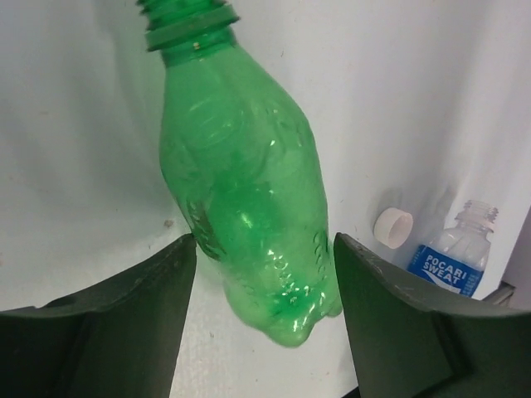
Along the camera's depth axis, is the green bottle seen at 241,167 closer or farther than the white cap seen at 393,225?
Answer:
closer
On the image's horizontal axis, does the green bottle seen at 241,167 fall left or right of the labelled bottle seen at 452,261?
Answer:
left
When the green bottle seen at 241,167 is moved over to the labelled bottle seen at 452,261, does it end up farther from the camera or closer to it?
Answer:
farther
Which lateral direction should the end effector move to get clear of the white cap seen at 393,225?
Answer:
left
